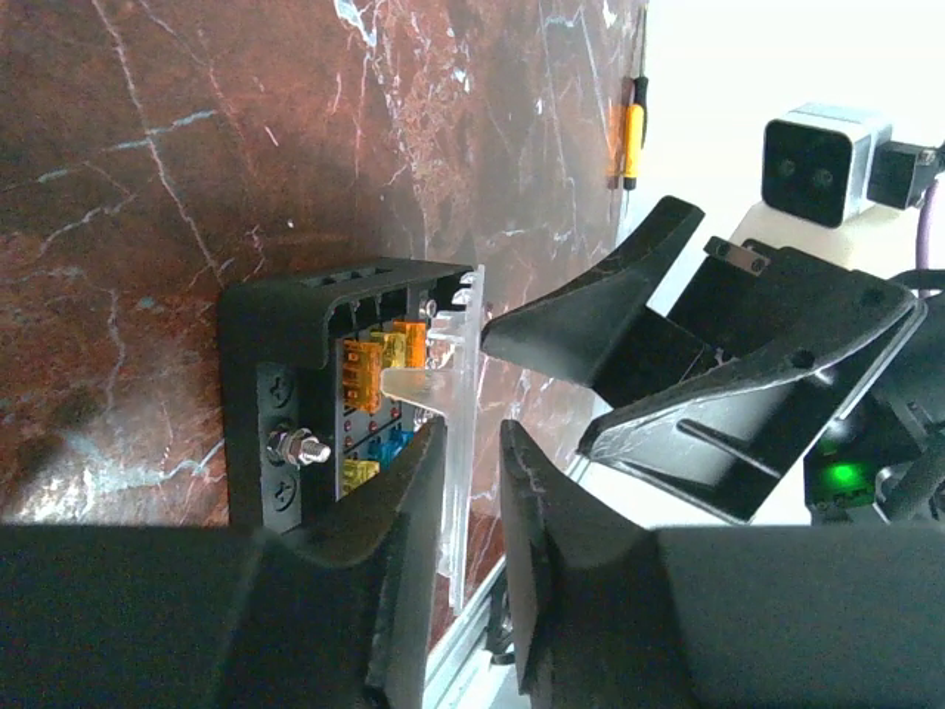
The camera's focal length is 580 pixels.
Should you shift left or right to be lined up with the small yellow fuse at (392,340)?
Going by the photo, left.
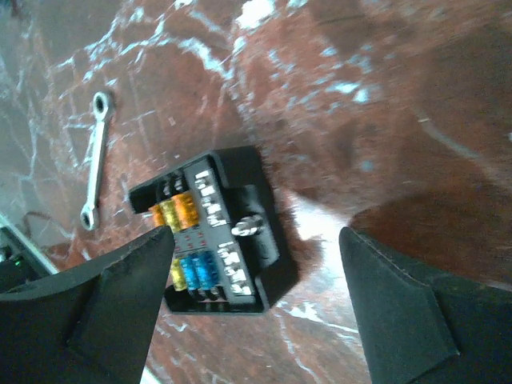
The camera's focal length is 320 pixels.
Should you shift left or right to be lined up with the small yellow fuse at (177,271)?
Going by the photo, left.
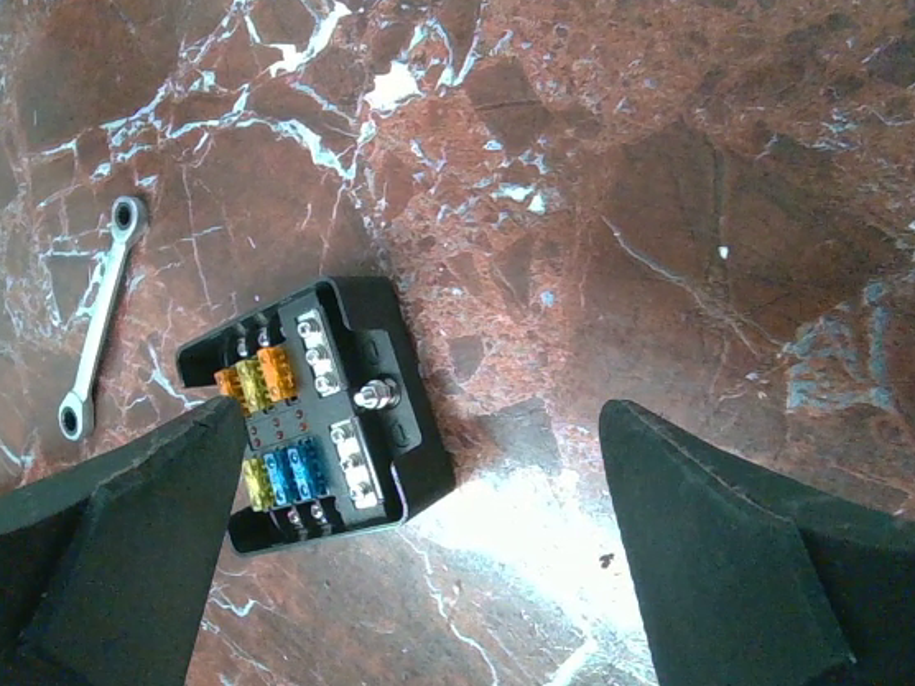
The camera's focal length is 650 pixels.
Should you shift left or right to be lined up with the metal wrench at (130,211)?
Going by the photo, left.
